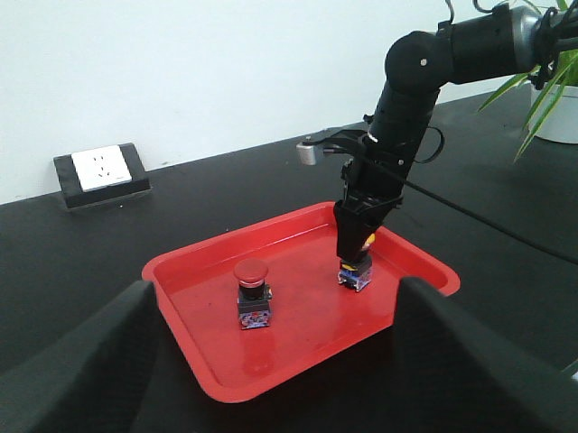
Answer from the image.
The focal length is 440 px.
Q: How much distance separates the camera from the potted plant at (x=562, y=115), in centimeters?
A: 94.5 centimeters
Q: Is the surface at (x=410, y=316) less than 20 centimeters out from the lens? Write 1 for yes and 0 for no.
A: 1
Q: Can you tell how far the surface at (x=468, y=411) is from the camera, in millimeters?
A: 82 millimeters
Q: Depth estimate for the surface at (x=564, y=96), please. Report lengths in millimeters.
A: 933 millimeters
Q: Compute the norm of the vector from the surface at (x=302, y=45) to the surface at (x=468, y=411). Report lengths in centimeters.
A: 98.3 centimeters
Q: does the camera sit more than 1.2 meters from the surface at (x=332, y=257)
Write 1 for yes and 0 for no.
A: 0
